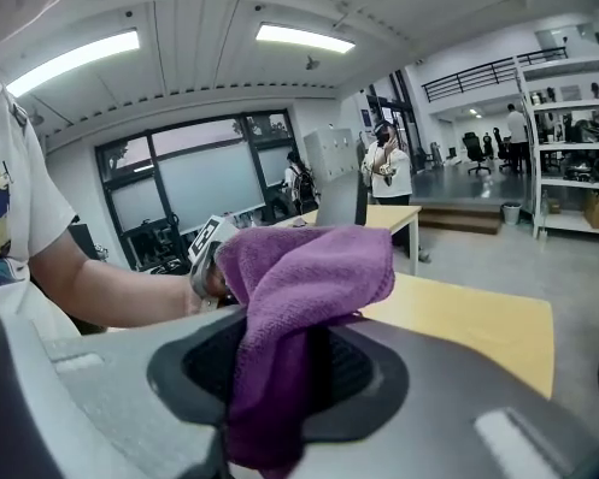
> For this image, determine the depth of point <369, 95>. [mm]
4125
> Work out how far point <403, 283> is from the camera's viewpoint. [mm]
569
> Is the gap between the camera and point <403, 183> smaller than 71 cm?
No.
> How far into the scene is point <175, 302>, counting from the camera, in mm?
207
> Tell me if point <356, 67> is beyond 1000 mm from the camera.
Yes.
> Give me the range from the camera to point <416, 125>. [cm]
551.3
